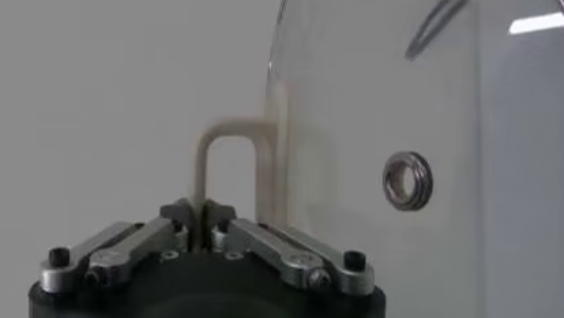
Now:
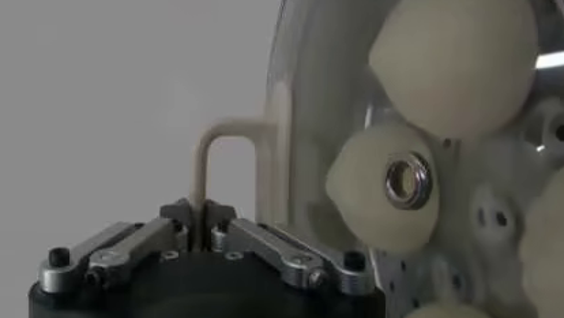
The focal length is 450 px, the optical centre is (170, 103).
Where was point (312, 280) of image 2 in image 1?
on the gripper
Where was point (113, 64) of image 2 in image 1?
out of view
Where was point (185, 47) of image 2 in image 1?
out of view
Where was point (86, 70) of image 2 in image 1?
out of view
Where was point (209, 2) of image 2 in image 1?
out of view
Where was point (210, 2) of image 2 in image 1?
out of view
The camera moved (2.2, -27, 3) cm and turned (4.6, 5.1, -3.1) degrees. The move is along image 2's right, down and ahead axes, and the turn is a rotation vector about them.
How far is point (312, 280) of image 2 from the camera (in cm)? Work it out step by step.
Match in image 1: it moves with the camera, so can't triangulate
Estimated depth ~ 14.7 cm
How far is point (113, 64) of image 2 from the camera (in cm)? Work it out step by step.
Match in image 1: out of view, so can't triangulate
Estimated depth ~ 53.9 cm
